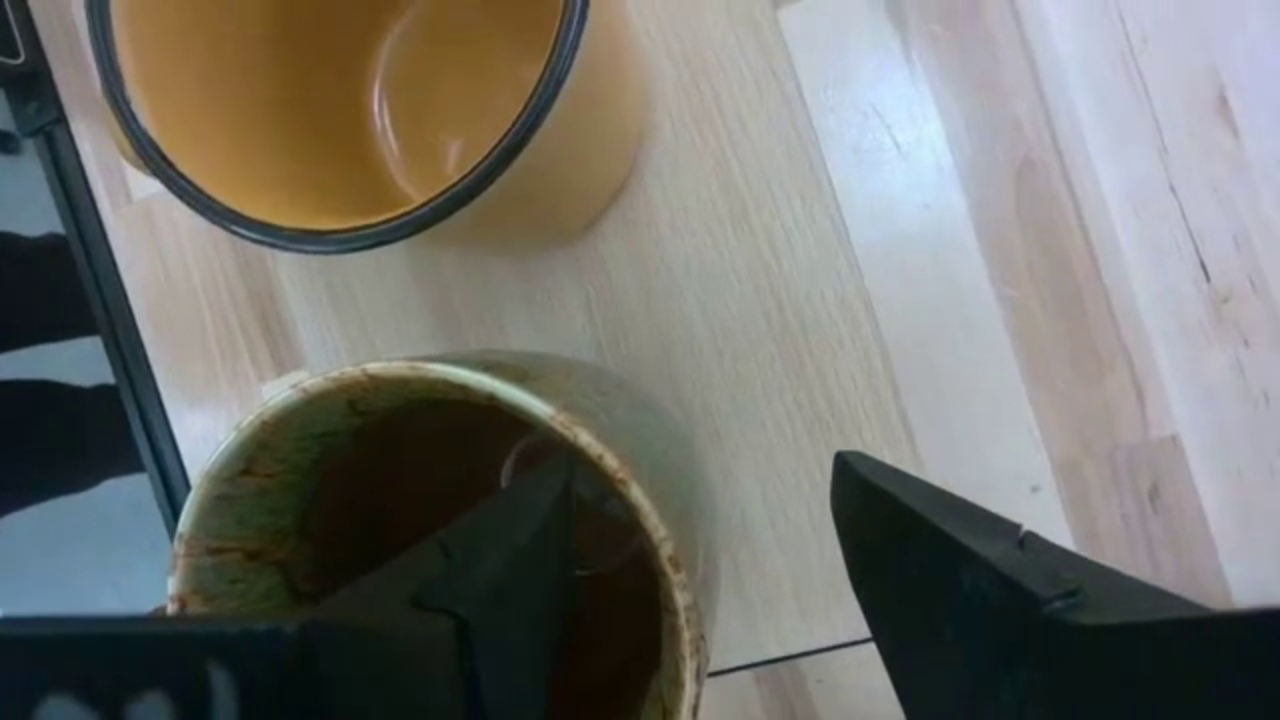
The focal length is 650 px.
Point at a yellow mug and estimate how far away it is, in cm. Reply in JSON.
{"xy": [343, 101], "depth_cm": 20.7}
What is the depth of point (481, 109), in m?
0.22
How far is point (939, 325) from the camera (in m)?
0.24
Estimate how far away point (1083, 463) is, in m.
0.23
